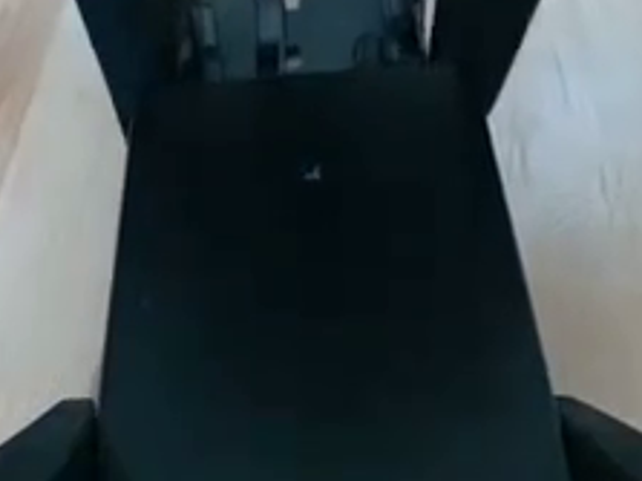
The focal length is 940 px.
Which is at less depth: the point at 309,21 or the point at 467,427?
The point at 467,427

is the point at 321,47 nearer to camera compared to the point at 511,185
Yes

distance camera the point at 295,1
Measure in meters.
0.153 m

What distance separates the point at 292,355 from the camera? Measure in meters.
0.098 m

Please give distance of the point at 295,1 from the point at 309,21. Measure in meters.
0.007 m

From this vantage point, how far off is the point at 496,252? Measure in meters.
0.108 m

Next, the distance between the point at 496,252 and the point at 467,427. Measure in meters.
0.024 m

